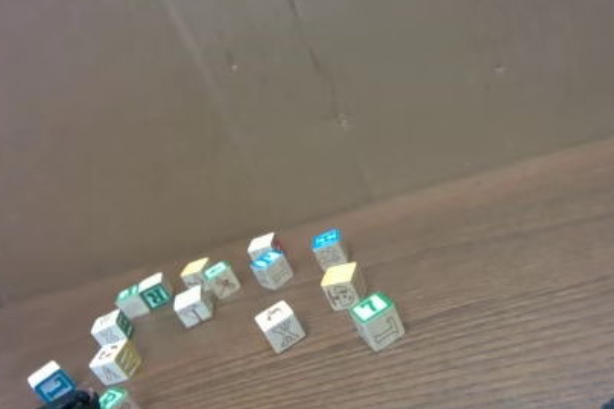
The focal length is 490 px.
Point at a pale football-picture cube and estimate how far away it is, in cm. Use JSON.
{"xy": [278, 323], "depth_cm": 43.1}
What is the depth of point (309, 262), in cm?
57.4
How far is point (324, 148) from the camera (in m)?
0.631
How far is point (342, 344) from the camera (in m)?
0.417
